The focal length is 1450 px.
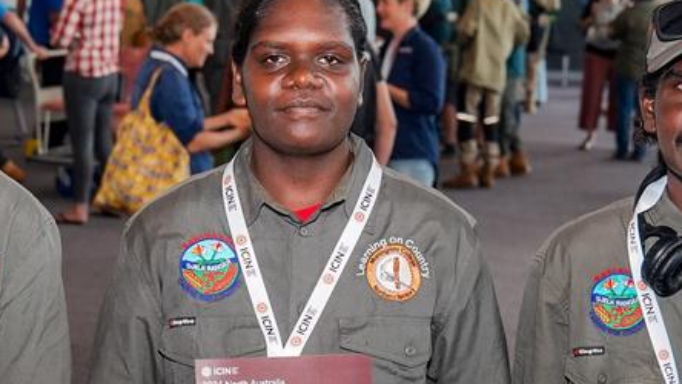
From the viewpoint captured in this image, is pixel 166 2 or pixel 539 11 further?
pixel 539 11

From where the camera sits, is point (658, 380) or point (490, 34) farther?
point (490, 34)

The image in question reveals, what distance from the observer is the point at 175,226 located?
288cm

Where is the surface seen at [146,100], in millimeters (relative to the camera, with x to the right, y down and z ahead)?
(-1187, -559, 8823)

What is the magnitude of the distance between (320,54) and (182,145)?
583 cm

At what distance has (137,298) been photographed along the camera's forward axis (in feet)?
9.33

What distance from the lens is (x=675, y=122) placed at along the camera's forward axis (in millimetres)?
2959

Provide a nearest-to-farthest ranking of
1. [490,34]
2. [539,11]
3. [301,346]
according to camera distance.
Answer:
[301,346] < [490,34] < [539,11]

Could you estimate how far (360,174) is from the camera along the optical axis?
2926 millimetres

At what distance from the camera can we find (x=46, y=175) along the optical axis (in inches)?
515

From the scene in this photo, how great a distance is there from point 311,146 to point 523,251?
7.66 metres

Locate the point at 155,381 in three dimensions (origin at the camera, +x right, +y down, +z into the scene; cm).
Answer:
(-37, 38, 287)

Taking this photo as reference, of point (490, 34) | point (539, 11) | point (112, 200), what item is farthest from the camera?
point (539, 11)

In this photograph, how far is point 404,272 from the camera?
2.85m

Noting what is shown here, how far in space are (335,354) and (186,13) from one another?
5801mm

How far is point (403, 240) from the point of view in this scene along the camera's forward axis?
2.87 meters

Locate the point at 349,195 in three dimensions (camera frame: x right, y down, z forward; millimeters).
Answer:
(17, 8, 2888)

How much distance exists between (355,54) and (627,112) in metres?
12.5

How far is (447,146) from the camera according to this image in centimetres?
1580

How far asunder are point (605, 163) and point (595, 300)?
505 inches

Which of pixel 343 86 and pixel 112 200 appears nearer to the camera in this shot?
pixel 343 86

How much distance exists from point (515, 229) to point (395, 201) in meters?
8.46

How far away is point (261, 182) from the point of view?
116 inches
